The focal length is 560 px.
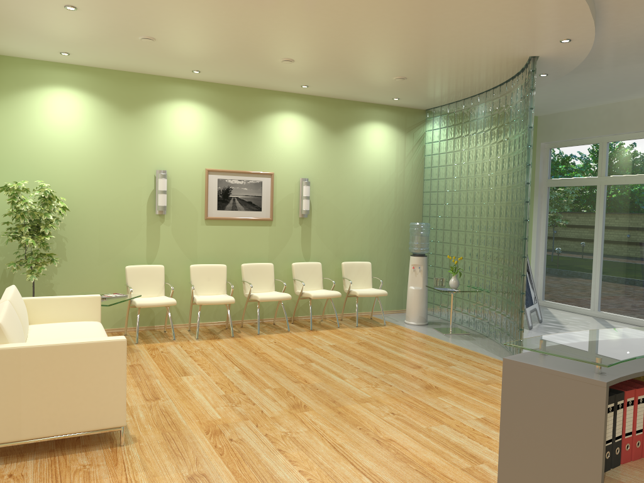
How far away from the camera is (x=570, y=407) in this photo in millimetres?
2012

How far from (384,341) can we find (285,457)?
3.56 meters

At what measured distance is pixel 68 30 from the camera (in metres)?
5.50

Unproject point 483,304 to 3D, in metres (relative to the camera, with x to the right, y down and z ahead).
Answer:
(2.22, 0.87, 7.64)

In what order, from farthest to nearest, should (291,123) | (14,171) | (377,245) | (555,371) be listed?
1. (377,245)
2. (291,123)
3. (14,171)
4. (555,371)

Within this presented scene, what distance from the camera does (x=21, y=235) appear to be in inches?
248

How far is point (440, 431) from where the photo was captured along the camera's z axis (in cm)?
422

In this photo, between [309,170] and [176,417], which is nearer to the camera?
[176,417]

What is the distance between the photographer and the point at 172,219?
7469mm

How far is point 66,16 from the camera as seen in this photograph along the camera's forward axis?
510 centimetres

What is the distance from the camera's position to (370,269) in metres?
8.59

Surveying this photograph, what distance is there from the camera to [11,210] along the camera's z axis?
19.8ft

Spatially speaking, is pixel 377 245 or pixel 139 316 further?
pixel 377 245

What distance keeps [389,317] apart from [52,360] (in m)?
5.94

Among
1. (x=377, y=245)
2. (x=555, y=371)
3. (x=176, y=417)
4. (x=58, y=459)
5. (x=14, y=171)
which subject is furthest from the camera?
(x=377, y=245)

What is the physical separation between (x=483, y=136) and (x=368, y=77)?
6.16 ft

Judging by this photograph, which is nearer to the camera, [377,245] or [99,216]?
[99,216]

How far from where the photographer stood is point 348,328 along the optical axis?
7853mm

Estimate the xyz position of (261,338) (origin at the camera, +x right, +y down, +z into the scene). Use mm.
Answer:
(-772, 1236, 7094)

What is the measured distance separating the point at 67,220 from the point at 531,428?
247 inches

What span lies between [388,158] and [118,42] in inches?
177

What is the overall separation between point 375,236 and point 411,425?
4817mm

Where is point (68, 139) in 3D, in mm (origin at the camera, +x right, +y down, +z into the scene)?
(-3118, -1256, 6853)
